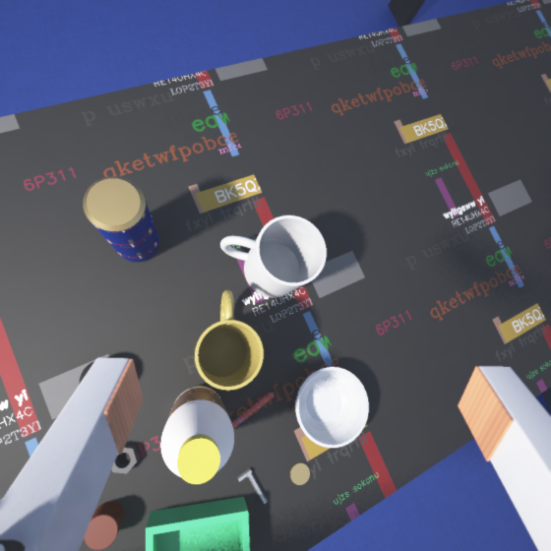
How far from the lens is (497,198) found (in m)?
0.582

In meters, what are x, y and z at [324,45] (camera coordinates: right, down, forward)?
(0.078, -0.370, 0.564)

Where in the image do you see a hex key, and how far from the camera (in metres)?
[254, 484], 0.416 metres

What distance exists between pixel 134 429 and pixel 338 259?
337 mm

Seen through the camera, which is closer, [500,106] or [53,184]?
[53,184]

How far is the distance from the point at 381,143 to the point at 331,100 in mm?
103

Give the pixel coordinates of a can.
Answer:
(122,217)

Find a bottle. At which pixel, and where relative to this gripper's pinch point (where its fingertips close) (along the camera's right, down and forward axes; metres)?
(198, 427), offset (-0.069, 0.089, 0.175)

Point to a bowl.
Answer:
(332,406)

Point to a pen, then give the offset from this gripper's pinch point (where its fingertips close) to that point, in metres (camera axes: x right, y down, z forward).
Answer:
(255, 407), offset (-0.033, 0.131, 0.327)

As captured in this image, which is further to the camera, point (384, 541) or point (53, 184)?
point (384, 541)

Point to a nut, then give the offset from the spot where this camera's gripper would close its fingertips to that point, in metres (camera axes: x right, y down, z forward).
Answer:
(129, 465), offset (-0.168, 0.177, 0.281)

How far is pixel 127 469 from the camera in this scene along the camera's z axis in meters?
0.384

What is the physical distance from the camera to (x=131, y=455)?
387 millimetres

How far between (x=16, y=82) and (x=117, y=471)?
1328mm

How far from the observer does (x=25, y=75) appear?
115.9 cm

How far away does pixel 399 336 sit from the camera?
0.498 metres

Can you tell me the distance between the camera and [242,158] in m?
0.497

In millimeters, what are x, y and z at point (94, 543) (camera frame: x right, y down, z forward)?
(-180, 267, 349)

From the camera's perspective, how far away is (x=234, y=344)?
44.3 cm

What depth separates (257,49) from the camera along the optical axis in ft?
4.495

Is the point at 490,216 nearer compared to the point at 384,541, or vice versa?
the point at 490,216

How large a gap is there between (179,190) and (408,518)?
128.0 cm
